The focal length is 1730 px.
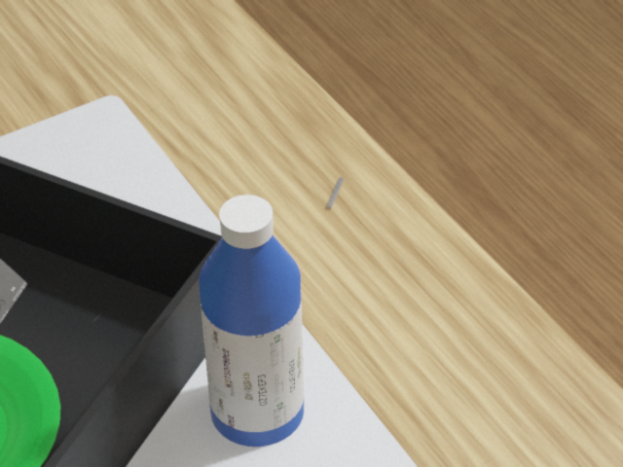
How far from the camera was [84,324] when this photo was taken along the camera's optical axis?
1.148m

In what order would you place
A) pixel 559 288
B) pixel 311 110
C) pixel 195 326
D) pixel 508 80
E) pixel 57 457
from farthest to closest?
pixel 508 80 > pixel 559 288 > pixel 311 110 > pixel 195 326 > pixel 57 457

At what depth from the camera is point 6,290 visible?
106.5cm

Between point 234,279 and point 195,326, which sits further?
point 195,326

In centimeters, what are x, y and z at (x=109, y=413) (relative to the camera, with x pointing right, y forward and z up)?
(-11.9, 102.0, -10.6)

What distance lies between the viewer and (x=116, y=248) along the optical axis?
1.156 metres

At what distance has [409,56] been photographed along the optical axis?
2598 millimetres

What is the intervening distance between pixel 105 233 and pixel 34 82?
228 millimetres

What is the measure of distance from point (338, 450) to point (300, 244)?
0.183m

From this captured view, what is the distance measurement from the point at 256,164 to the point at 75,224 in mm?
162

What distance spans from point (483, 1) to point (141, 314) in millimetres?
1638

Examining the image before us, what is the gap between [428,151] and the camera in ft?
8.035

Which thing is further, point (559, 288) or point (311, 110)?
point (559, 288)

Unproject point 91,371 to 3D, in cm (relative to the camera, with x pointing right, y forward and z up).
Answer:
(-14.2, 111.9, -8.9)

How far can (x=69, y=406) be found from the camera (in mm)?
1099

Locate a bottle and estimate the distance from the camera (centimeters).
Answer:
(252, 328), 99.9 centimeters

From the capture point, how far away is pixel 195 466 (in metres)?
1.067

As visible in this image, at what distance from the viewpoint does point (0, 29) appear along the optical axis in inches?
54.25
